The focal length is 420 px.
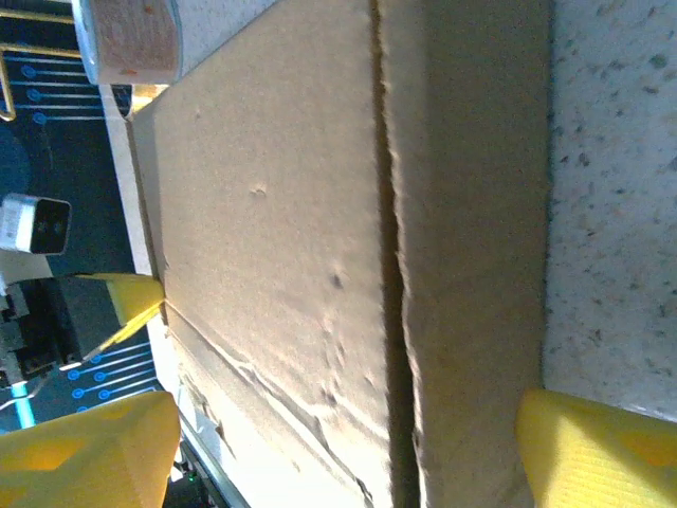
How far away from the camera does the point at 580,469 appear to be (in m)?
0.070

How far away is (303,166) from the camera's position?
0.115m

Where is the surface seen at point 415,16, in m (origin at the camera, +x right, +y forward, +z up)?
(0.015, 0.080, 0.047)

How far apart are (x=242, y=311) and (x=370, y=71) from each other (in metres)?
0.121

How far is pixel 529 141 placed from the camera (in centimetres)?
10.3

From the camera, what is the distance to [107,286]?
292 millimetres

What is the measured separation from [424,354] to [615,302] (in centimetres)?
5.4

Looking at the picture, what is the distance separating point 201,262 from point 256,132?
102 millimetres

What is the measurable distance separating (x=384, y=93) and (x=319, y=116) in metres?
0.025

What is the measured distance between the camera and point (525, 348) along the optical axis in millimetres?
115

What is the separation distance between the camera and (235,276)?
17.7 cm

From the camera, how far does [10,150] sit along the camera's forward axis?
26.28 inches

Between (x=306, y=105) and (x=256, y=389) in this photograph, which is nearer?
(x=306, y=105)

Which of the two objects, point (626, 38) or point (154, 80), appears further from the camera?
point (154, 80)

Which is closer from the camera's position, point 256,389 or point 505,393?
point 505,393

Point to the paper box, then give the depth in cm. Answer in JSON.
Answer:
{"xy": [266, 213], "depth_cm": 14.0}

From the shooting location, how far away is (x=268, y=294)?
0.495ft

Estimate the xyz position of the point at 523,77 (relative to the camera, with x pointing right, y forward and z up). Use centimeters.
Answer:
(4.4, 9.8, 4.3)
